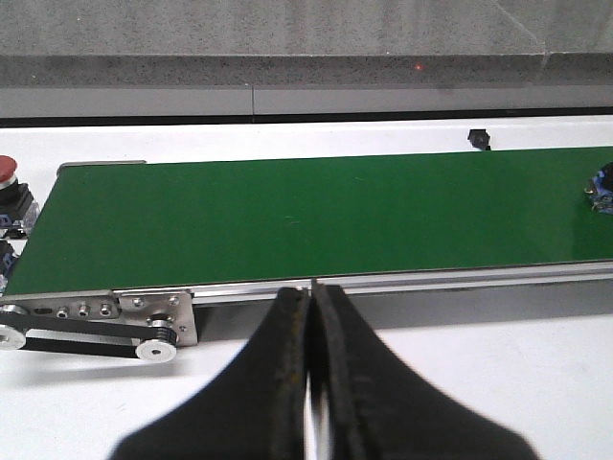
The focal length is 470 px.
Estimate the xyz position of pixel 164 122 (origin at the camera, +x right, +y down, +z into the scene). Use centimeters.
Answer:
(-19.0, -11.5, 62.6)

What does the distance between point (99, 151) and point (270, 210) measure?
11.27 inches

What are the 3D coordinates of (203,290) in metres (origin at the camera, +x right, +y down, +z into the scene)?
(-0.075, 0.060, 0.341)

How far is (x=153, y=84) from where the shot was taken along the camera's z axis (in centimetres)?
58.2

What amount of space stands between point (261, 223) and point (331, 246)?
6.2 cm

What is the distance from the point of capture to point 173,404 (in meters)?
0.34

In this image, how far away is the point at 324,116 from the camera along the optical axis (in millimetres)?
645

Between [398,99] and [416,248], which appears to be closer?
[416,248]

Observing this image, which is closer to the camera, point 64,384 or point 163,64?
point 64,384

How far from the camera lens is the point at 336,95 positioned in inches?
24.54

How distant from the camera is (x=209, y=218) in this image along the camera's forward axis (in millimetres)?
390

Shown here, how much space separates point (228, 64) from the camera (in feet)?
1.87

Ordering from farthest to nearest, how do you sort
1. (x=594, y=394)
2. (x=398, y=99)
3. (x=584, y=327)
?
(x=398, y=99) → (x=584, y=327) → (x=594, y=394)

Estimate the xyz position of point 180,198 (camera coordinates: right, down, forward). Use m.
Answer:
(-0.110, -0.009, 0.408)

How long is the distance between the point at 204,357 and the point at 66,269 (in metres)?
0.12

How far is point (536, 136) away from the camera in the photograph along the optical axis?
62.5cm

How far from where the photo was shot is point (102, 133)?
0.60m

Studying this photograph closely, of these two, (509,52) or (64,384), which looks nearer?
(64,384)

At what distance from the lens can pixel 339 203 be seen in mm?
408

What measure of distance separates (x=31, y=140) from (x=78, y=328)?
363 mm

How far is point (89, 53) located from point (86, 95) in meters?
0.06

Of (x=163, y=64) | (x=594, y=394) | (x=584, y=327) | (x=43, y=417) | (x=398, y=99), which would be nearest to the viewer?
(x=43, y=417)

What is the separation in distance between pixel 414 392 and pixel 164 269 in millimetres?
304
